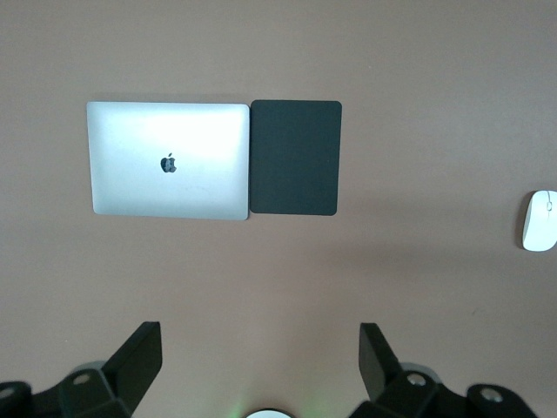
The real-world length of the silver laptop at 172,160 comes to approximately 302 millimeters.
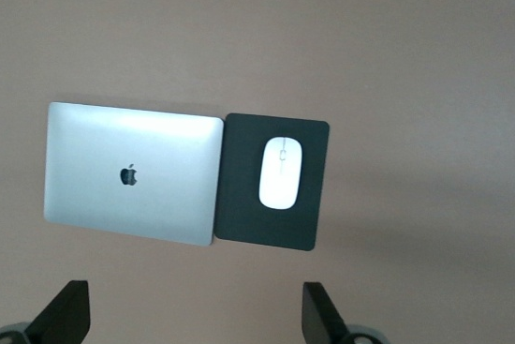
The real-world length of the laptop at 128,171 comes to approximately 303 millimeters.
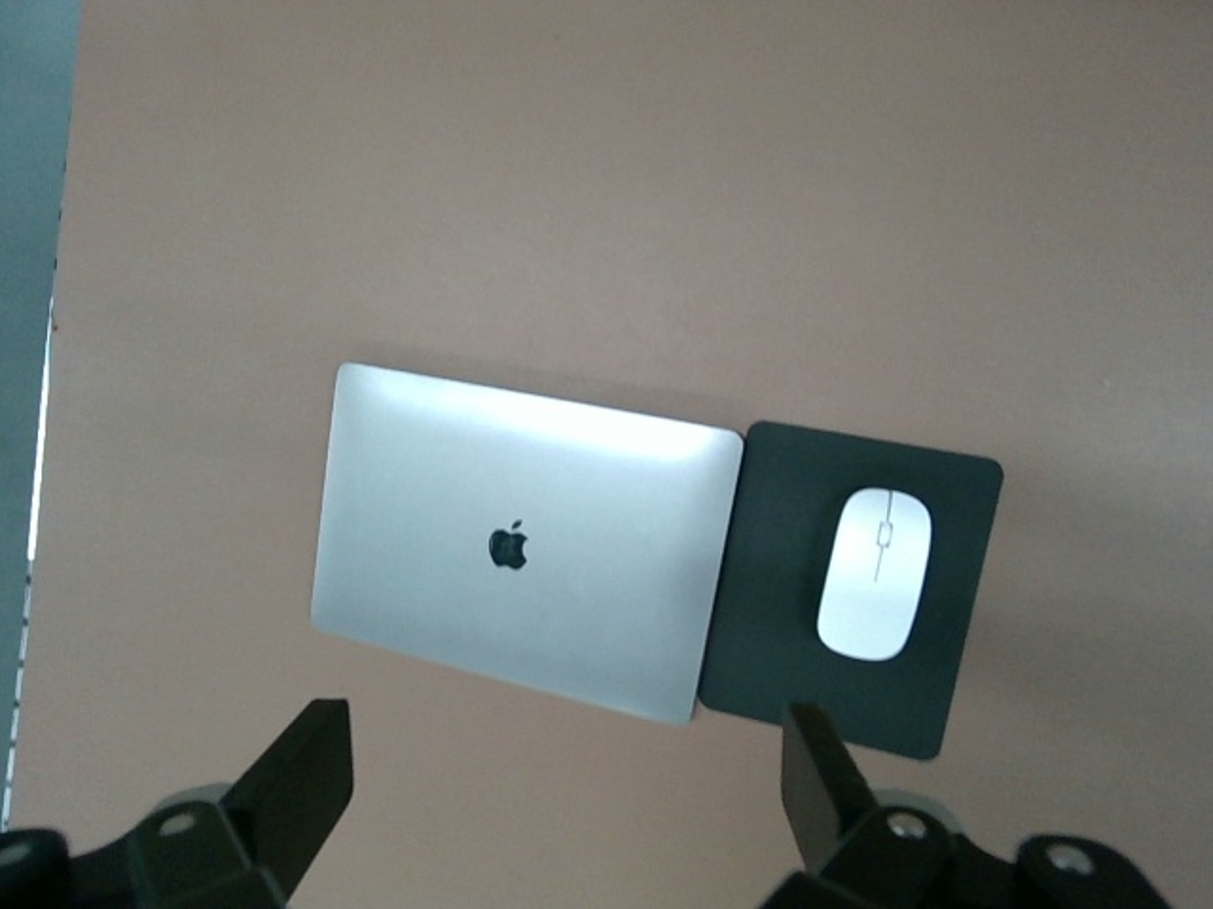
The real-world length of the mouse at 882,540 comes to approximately 113 millimeters.
